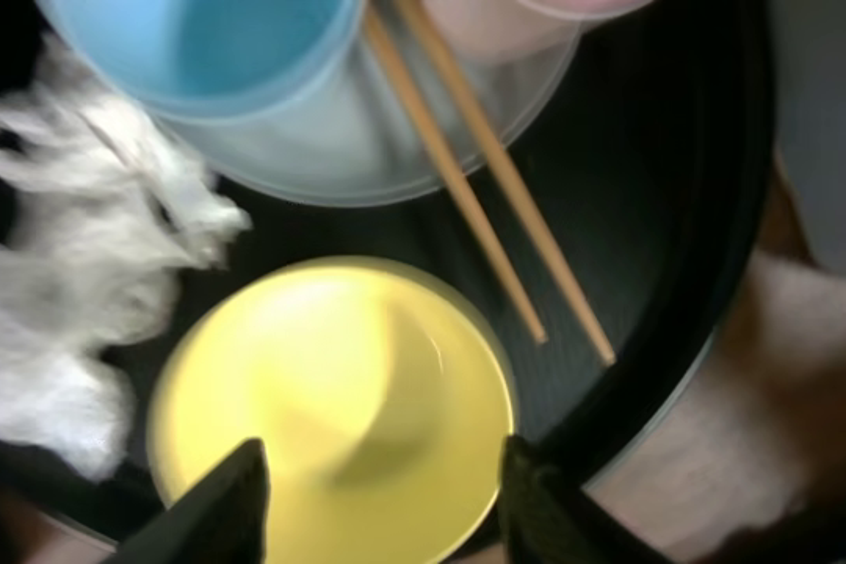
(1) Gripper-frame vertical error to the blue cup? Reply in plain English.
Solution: Around 2.5 inches up, I think.
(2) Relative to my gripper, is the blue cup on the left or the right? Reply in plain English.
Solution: Confirmed: left.
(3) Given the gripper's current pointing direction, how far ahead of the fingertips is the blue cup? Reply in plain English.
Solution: Around 5.5 inches to go.
